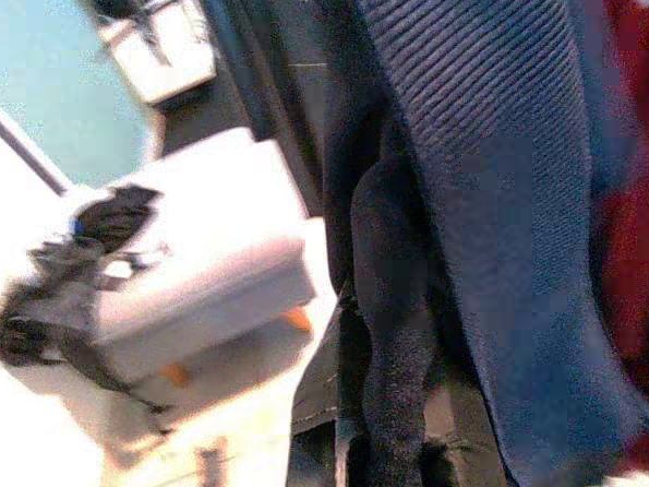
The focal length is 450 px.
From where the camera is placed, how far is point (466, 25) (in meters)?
0.057

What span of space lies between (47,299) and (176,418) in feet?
1.350

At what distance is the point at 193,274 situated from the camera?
793 mm

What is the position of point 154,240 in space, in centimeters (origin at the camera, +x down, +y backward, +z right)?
(-0.5, -87.3, -33.4)

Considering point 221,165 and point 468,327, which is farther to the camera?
point 221,165

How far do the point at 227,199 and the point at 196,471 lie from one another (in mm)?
566

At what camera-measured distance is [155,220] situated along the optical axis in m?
0.925

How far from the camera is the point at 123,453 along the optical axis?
3.213 feet

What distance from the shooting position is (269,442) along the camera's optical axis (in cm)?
91.4

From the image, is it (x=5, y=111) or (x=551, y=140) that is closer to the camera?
(x=551, y=140)

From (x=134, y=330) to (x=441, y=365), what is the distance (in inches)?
32.50

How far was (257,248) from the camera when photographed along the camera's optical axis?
2.602 feet

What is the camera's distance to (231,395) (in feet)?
3.346

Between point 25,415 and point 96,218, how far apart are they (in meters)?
0.383

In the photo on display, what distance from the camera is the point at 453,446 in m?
0.056

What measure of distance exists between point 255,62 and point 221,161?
2.805 ft

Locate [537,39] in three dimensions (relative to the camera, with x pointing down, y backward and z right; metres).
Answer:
(-0.028, -0.061, 0.029)

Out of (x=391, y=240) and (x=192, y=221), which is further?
(x=192, y=221)

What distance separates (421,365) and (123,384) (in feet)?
2.945

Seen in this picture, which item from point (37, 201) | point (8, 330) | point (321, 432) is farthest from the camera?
point (37, 201)

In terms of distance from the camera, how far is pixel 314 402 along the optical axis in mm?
63

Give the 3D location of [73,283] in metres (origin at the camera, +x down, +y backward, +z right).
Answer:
(0.073, -0.809, -0.457)

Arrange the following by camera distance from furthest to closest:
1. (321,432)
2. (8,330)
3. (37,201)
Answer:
(37,201) > (8,330) > (321,432)
